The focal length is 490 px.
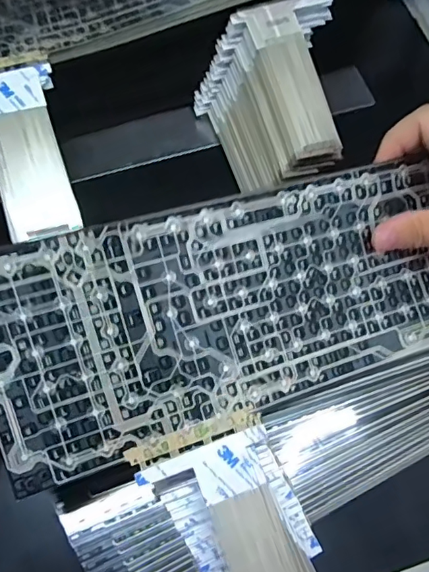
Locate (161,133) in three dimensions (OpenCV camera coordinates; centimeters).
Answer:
(-4.3, -12.3, 41.7)

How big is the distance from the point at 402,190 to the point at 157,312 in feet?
0.571

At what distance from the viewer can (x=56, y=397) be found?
24.7 cm

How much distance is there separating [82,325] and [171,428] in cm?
7.1

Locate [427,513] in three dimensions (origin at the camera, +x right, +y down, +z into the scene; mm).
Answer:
(131, 141, 287)

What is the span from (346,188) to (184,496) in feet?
0.670

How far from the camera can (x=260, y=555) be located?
9.70 inches

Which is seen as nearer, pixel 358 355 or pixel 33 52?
pixel 358 355

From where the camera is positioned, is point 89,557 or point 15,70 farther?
point 15,70

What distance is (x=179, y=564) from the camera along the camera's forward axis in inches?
10.53

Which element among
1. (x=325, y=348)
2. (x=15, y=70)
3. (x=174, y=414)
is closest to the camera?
(x=174, y=414)

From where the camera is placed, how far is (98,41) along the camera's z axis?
1.140 ft

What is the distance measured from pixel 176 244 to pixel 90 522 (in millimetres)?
161

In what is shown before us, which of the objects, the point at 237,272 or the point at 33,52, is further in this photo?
the point at 33,52

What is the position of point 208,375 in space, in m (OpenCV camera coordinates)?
(-0.003, 0.051, 0.268)

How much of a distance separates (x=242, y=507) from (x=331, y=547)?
0.069 metres

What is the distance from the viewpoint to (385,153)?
0.307 m

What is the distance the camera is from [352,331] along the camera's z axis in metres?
0.294

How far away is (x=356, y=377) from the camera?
0.292 meters

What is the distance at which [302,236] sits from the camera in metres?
0.292

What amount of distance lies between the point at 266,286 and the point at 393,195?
0.104 m

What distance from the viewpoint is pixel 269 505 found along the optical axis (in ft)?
0.842

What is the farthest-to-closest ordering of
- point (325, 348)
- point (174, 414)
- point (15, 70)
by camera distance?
point (15, 70)
point (325, 348)
point (174, 414)
